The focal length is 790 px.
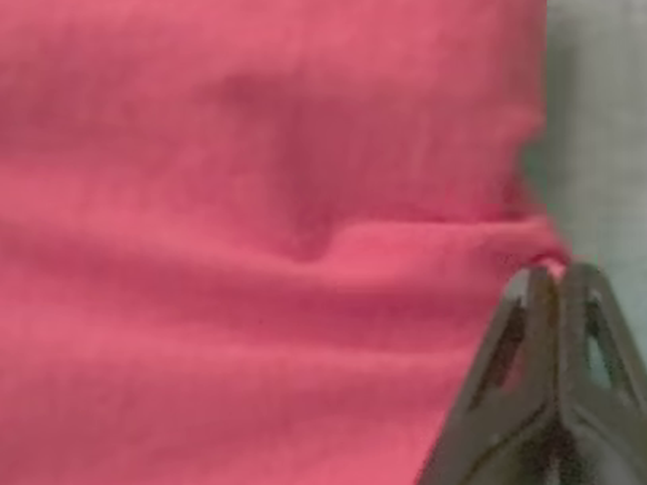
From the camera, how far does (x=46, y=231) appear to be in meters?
0.122

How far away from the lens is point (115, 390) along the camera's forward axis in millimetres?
110

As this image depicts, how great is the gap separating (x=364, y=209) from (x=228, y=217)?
1.9 centimetres

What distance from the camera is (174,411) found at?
0.354 ft

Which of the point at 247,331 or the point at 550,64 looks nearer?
the point at 247,331

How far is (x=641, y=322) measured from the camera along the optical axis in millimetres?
104

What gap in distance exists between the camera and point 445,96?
11.3cm

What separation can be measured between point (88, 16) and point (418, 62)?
0.159 feet

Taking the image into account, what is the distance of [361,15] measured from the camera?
11.7 cm

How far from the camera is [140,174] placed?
12.2 cm

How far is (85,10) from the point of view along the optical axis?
0.127 metres

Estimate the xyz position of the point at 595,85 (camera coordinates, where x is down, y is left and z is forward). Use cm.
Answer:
(-2.8, -4.6, 13.0)

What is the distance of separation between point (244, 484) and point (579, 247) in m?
0.057

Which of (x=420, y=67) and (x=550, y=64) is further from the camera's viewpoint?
(x=550, y=64)

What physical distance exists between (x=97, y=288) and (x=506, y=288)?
0.056 meters

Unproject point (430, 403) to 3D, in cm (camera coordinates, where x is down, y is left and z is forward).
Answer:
(2.0, -1.3, 10.0)

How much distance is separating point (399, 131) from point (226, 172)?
25mm

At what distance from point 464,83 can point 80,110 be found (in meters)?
0.055

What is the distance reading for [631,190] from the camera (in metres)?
0.115

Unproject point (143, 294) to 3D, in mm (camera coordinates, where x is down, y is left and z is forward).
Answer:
(7, 23, 117)

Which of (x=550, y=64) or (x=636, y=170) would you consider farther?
(x=550, y=64)
